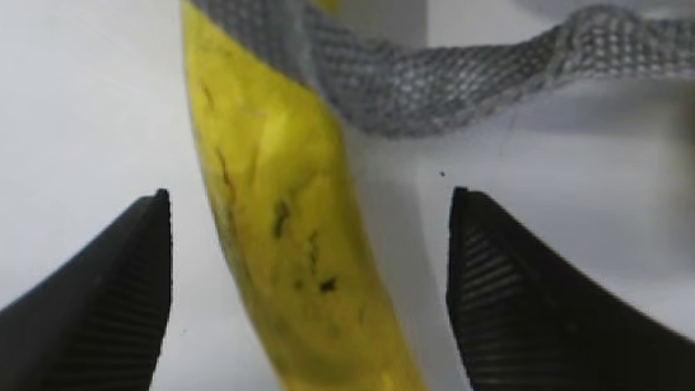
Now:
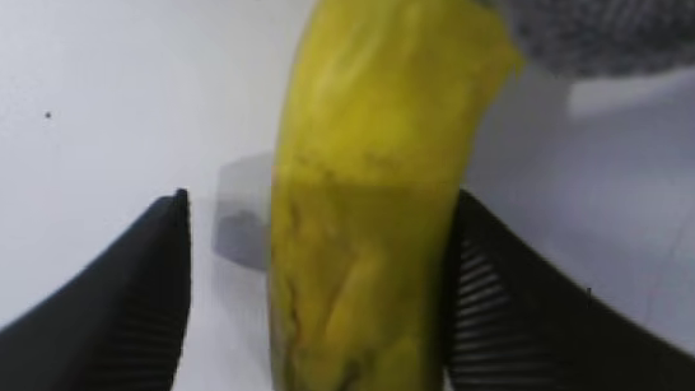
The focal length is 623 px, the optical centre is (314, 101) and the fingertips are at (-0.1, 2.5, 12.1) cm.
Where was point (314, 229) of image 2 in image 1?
[226, 102]
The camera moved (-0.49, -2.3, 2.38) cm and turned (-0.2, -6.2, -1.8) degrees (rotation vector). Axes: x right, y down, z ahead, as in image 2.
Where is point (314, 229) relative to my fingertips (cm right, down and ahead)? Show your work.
Match in image 1: (226, 102)
Lens distortion: small
Corrected for the turn = (226, 102) rotated by (0.2, 6.2, 1.8) degrees = (294, 98)
Shift in y = 98 − 229 = -131 px
Pixels from centre = 98 − 101 = -3 px
Depth = (focal length × move down − pixels from centre × move ahead) ÷ shift = (623 × (-2.3) − (-3) × 2.38) ÷ (-131) = (-1432.9 − (-7.14)) ÷ (-131) = -1425.76 ÷ (-131) = 10.9 cm
Right of the camera = (x − centre x) × depth ÷ focal length = (314 − 314) × 10.9 ÷ 623 = 0.0 cm
Down from the camera = (y − centre y) × depth ÷ focal length = (229 − 101) × 10.9 ÷ 623 = 2.2 cm
Offset = (right, down, depth) − fingertips = (0.0, 2.2, 10.9) − (-0.1, 2.5, 12.1) = (0.1, -0.3, -1.2) cm
Would closing now pinch that exact spot? yes
